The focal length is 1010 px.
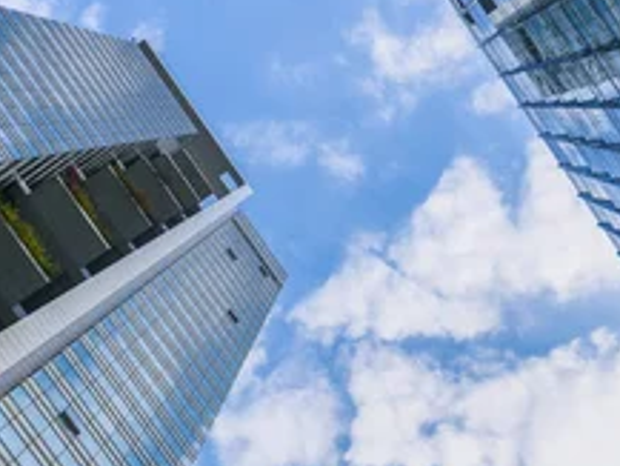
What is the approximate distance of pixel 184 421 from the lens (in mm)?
71184

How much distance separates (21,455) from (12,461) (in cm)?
100

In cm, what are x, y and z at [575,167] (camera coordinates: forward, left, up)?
(5886, -1551, 380)

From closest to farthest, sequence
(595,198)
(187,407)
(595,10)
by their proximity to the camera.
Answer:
(595,10) < (595,198) < (187,407)

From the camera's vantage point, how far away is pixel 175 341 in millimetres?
76084

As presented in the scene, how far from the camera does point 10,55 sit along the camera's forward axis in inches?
2067

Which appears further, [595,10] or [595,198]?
[595,198]

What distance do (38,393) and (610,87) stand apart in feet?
94.4

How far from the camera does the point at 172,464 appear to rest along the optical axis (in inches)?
2530

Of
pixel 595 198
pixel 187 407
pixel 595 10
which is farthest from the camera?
pixel 187 407

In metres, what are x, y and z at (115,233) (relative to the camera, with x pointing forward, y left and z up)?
(61.28, 11.70, -0.04)

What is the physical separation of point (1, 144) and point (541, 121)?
105 feet

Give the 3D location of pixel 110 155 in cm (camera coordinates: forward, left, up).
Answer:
(6872, 1348, 517)

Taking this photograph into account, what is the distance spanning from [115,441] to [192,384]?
22257 millimetres

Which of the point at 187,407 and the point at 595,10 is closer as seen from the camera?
the point at 595,10

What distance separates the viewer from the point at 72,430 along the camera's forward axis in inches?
1957

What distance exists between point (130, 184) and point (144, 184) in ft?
18.1

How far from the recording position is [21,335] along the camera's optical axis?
42.4 meters

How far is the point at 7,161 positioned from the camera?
42545 mm

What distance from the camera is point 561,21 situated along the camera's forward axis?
4398cm

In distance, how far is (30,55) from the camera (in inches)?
2207

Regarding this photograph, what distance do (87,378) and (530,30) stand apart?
96.9 ft
